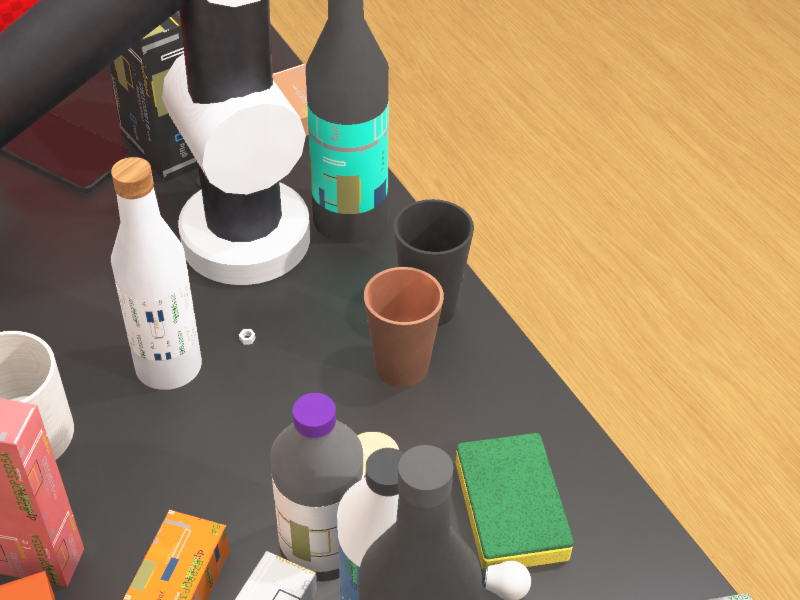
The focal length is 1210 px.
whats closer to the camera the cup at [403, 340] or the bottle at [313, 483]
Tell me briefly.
The bottle sits closer.
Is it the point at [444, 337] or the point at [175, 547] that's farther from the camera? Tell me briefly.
The point at [444, 337] sits farther back.
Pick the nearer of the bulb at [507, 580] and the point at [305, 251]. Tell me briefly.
Closer: the bulb at [507, 580]
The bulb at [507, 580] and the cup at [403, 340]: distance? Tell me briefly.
It comes to 22.3 cm.
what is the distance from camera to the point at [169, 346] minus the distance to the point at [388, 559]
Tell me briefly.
The point at [169, 346] is 33.1 cm farther back.
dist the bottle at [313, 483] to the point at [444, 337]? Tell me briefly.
Just about 30.3 cm.
